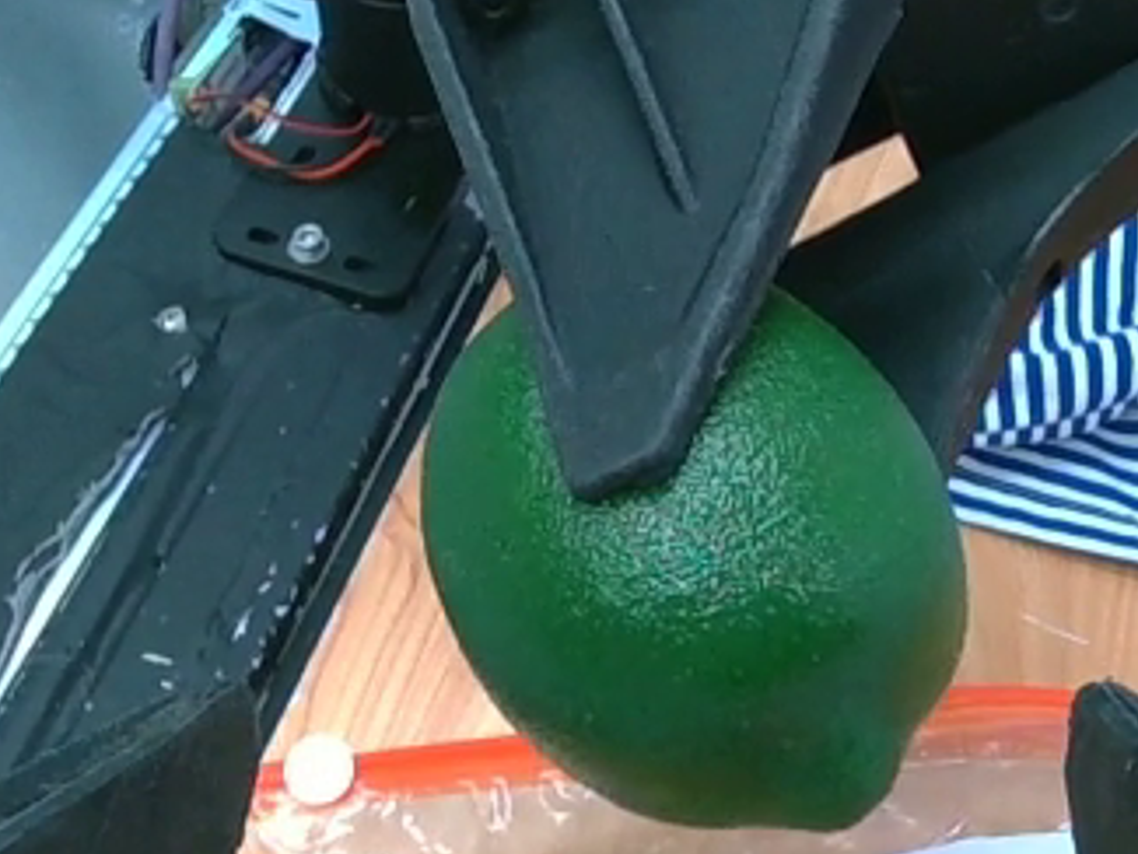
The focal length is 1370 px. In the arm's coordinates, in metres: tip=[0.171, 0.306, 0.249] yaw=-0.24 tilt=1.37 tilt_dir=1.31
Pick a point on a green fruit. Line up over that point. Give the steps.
Green fruit: at (730, 645)
Where the gripper would land: (647, 749)
Gap right in the picture ≈ 0.008 m
Gap up in the picture ≈ 0.008 m
Picture right, in the arm's axes = (cos(yaw), sin(yaw)) = (cos(-0.24), sin(-0.24)) = (0.971, -0.238)
Picture up, in the arm's axes = (-sin(yaw), cos(yaw)) = (0.238, 0.971)
Move = gap right · picture right + gap up · picture up = 0.008 · (0.971, -0.238) + 0.008 · (0.238, 0.971) = (0.010, 0.006) m
Goal = tip + move = (0.171, 0.306) + (0.010, 0.006) = (0.181, 0.312) m
Length of the move = √(0.010² + 0.006²) = 0.012 m
Lined up before moving (within 0.02 m)? 0.012 < 0.02, so yes
